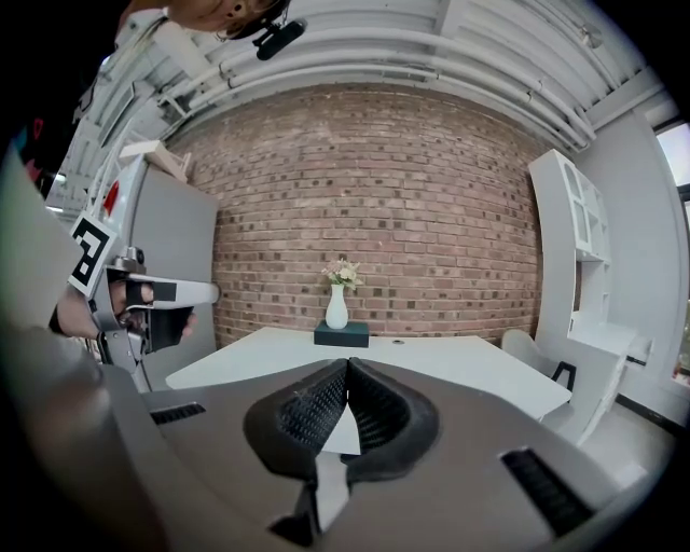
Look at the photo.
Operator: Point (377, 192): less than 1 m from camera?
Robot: Yes.
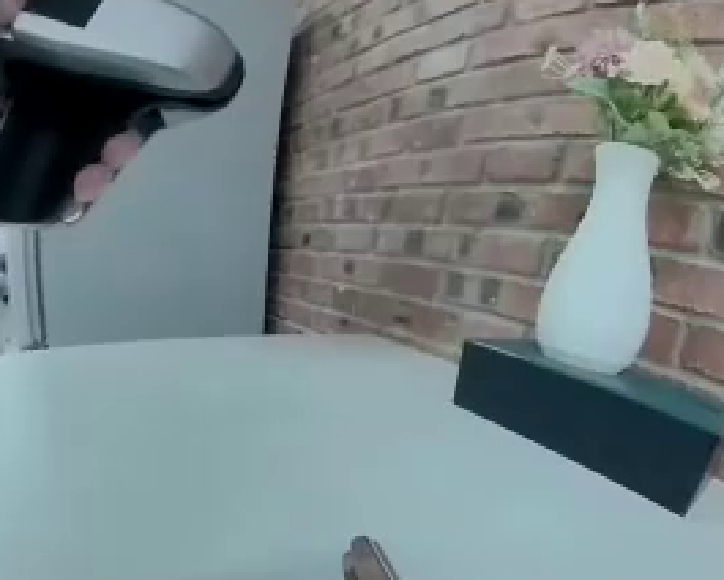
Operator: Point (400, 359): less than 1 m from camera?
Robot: Yes.
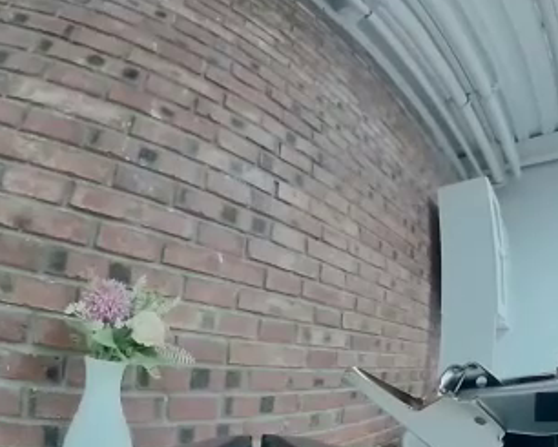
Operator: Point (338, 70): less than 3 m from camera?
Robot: Yes.
